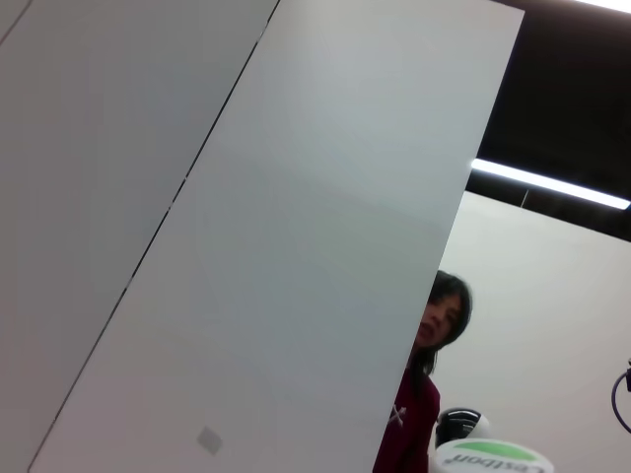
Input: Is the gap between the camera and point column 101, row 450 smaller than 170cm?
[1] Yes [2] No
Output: 1
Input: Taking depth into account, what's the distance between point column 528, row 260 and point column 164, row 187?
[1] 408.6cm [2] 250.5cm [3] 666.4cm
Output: 2
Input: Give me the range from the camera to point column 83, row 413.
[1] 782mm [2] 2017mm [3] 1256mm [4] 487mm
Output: 1
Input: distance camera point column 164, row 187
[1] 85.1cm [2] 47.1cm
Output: 1
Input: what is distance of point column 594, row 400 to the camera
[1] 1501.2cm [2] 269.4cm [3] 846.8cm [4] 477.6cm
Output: 2
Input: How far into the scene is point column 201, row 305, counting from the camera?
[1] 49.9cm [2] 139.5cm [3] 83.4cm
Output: 3
